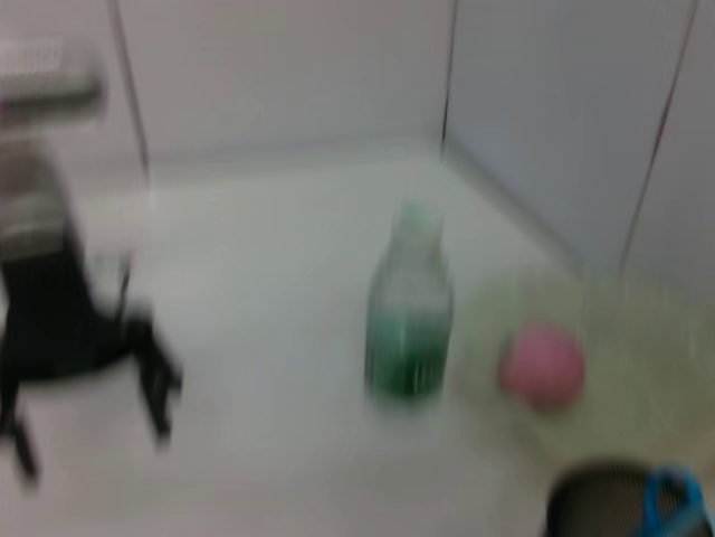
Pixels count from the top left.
Seen from the camera, point (307, 468) lies at a depth of 45.3 cm.
From the camera, point (550, 299) is more distant than point (313, 471) by 12.8 cm.
Of point (307, 109) and point (631, 96), the camera is farther from point (307, 109).
The vector from point (550, 299) to point (307, 468) has a length of 25.7 cm.
Along the camera's viewing axis, point (192, 103) is 83.4 cm out.
In camera coordinates, point (132, 224) has a depth of 69.3 cm.
